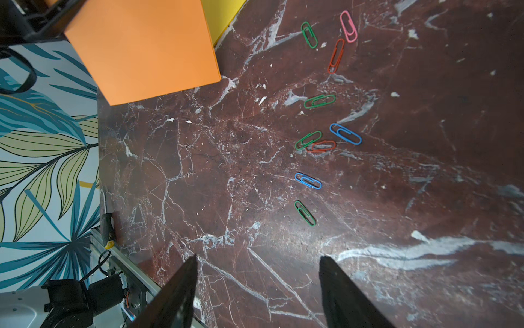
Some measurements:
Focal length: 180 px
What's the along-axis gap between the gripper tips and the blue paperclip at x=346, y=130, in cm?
About 9.5 centimeters
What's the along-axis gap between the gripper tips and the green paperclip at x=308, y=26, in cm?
About 15.4 centimeters
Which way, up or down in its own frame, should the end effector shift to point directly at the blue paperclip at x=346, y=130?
Up
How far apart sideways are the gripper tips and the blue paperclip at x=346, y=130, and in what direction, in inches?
Right 3.1 inches
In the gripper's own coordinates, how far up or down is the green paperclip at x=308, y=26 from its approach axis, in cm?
Up 11.8 centimeters
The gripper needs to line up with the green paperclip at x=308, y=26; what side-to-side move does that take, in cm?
Right 4.8 centimeters
